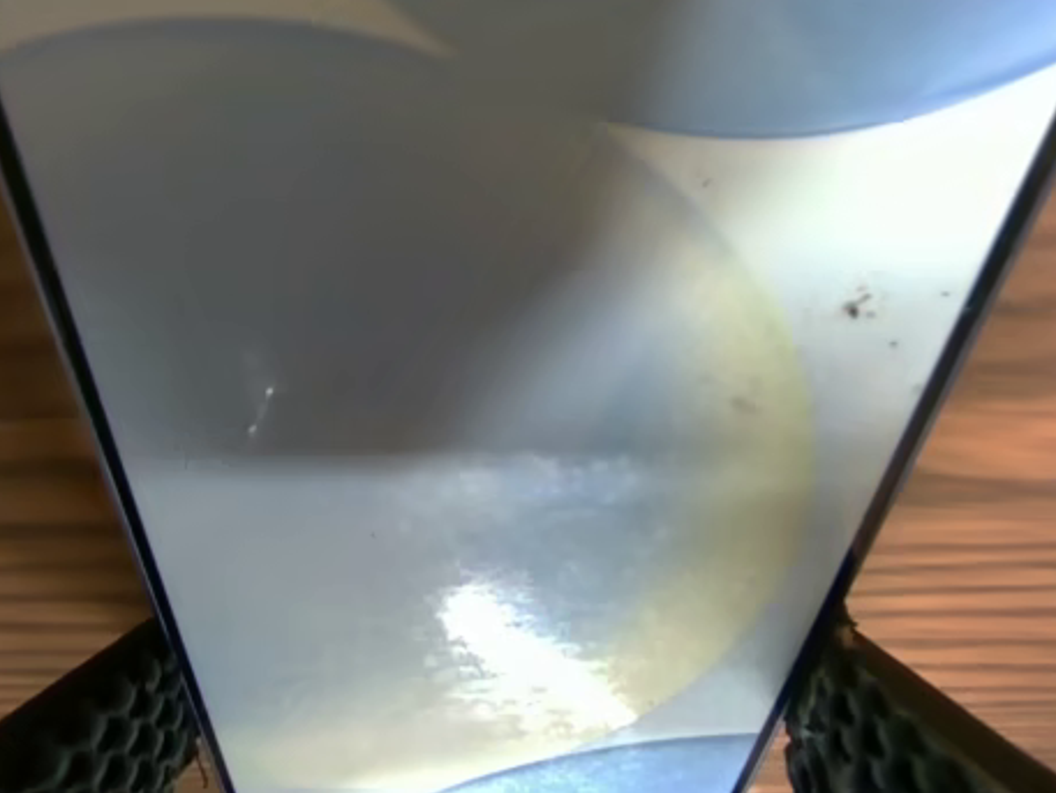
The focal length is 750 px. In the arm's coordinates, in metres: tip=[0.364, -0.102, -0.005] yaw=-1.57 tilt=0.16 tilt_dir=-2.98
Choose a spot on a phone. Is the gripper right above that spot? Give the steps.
Phone: at (523, 253)
Going straight down, the gripper lands at: (453, 658)
Error right in the image ≈ 0.006 m
Error up in the image ≈ 0.056 m
Image right, in the arm's axes = (cos(yaw), sin(yaw)) = (cos(-1.57), sin(-1.57)) = (0.001, -1.000)
Image up, in the arm's axes = (-sin(yaw), cos(yaw)) = (1.000, 0.001)
Move = error right × image right + error up × image up = 0.006 × (0.001, -1.000) + 0.056 × (1.000, 0.001) = (0.056, -0.006) m
Goal = tip + move = (0.364, -0.102) + (0.056, -0.006) = (0.420, -0.108) m
Distance to move = √(0.056² + (-0.006)²) = 0.056 m
Lined up (within 0.02 m)? 0.056 ≥ 0.02, so no
